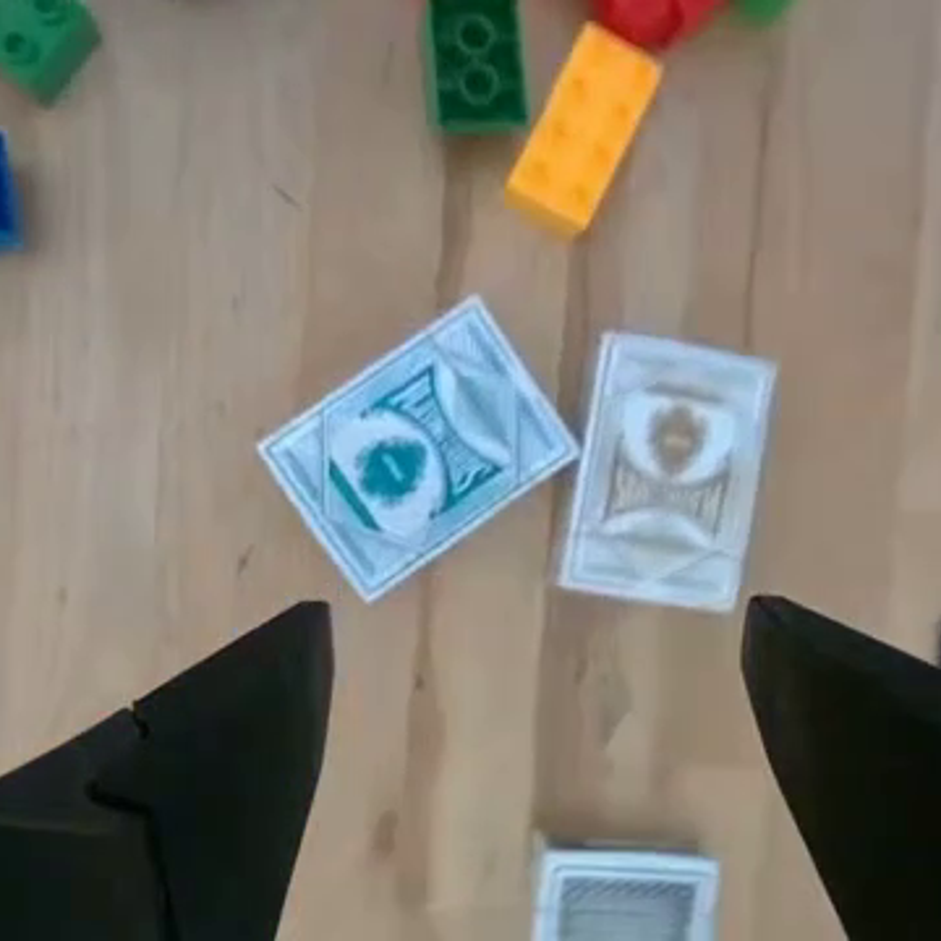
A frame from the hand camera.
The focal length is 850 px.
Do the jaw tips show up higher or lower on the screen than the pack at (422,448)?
Lower
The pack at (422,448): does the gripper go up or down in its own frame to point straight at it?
Down
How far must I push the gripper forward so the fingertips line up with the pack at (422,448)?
~175 mm
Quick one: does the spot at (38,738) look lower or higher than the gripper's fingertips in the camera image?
Lower
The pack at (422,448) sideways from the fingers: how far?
Left 21 mm
